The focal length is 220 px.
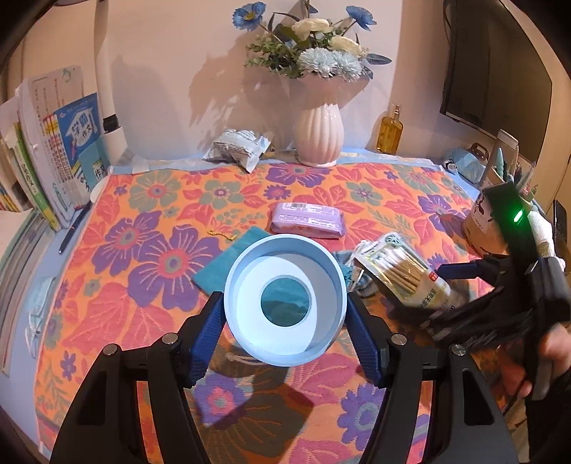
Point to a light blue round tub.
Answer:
[286,300]

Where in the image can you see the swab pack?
(403, 275)

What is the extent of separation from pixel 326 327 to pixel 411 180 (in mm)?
385

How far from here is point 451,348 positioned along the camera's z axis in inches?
2.37

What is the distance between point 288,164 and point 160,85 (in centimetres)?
31.5

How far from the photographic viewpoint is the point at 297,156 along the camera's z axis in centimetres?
42.2

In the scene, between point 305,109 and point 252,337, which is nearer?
point 252,337

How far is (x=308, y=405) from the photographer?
0.126m

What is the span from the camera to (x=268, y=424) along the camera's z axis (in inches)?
4.50

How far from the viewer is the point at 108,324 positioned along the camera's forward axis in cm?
15.2

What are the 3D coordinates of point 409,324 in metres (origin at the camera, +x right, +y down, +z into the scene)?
(0.120, 0.082, 0.173)

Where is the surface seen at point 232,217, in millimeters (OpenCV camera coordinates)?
(-64, -26, 272)

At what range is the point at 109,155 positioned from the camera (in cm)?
31.3

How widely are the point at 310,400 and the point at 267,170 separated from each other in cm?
33.4

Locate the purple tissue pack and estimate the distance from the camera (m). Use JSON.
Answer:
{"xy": [307, 220], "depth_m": 0.245}

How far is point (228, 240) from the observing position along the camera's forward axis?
0.243 metres

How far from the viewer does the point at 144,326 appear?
16.0 centimetres

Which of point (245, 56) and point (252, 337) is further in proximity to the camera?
point (245, 56)

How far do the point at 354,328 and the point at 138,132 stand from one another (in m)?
0.512

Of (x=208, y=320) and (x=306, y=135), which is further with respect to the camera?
(x=306, y=135)

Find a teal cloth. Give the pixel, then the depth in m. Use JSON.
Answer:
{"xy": [221, 264], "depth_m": 0.210}
